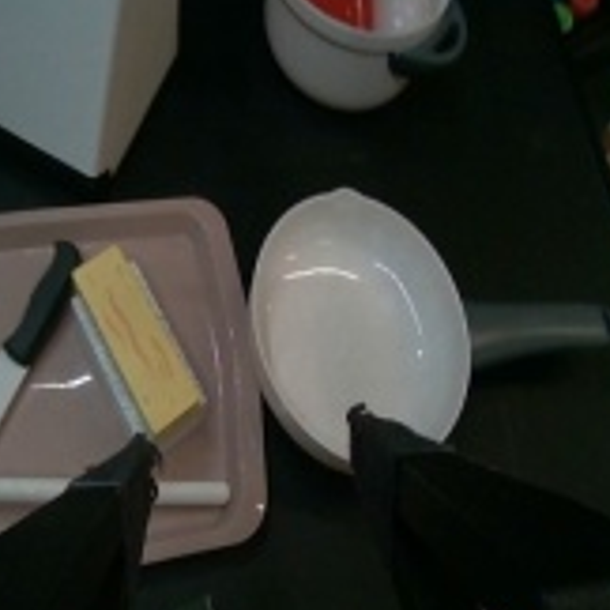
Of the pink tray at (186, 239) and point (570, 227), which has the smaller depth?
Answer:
The pink tray at (186, 239), by the look of it.
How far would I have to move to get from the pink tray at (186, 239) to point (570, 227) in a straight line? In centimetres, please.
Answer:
Straight line: 26.3 centimetres.
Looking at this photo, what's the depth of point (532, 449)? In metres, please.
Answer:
About 0.349 metres from the camera.
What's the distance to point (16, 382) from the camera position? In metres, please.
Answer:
I'd estimate 0.285 metres.
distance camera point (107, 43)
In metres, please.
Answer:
I'd say 0.320 metres.
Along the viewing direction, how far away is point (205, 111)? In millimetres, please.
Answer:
It's 401 millimetres away.
